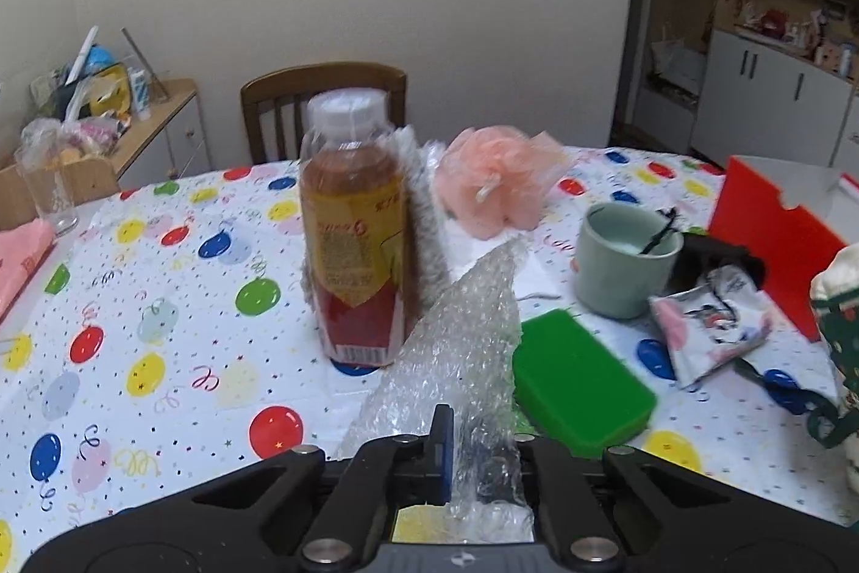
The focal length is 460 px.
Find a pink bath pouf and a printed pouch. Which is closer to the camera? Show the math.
Pink bath pouf: pixel (500, 181), depth ≈ 41.1 cm
Printed pouch: pixel (716, 320), depth ≈ 32.7 cm
Compare the depths: 32.7 < 41.1
Answer: printed pouch
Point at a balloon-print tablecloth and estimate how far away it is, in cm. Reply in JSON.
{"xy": [160, 327], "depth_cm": 33.1}
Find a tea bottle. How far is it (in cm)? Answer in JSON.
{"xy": [359, 229], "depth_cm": 24.3}
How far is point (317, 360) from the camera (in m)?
0.317
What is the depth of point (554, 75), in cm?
121.2
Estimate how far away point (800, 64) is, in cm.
145.1
